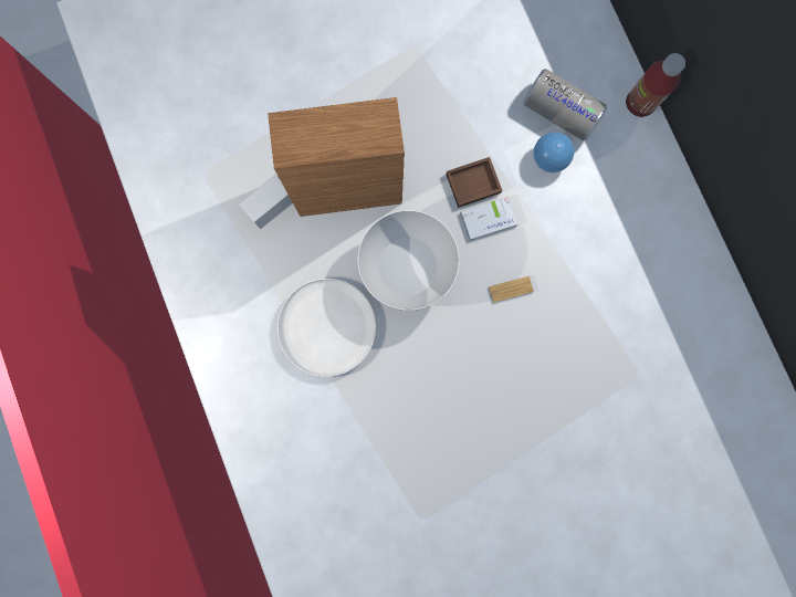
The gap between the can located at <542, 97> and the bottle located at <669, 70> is 50 mm.
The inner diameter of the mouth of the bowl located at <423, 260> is 154 mm.
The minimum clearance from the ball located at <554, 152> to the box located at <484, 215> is 69 mm.
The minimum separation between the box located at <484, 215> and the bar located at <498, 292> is 82 mm.
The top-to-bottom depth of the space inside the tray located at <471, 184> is 11 mm.
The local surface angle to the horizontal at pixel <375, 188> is 90 deg.
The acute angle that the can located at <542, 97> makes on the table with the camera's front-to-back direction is 61 deg.
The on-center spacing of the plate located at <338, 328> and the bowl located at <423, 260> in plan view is 163 mm.
